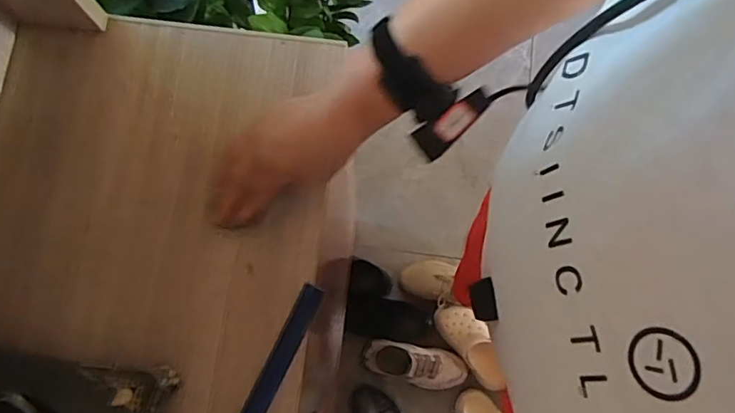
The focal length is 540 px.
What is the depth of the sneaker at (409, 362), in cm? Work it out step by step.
Edges: (363, 358), (468, 375)
True size across the view ≈ 25.4 cm
Size in the image = √((468 − 363)² + (375 − 358)²) = 106 px
Depth = focal length × true size / size in the image = 540 × 25.4 / 106 = 129.4 cm
